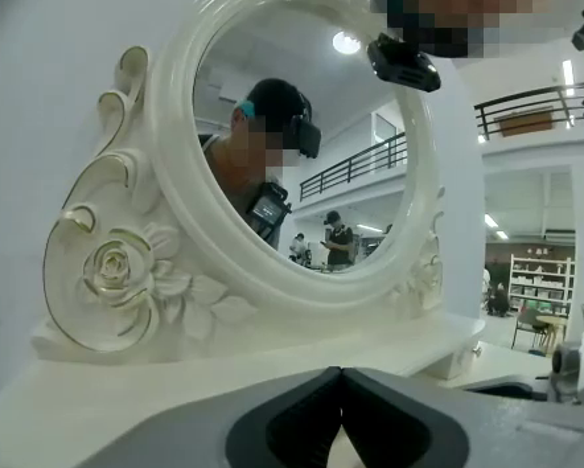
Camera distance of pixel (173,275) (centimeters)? 18.7
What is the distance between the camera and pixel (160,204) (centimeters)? 18.2
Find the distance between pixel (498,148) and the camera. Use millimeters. 2052
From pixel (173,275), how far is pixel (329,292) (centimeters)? 17.7
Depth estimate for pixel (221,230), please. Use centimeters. 19.6
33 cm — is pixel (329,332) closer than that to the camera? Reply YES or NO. YES
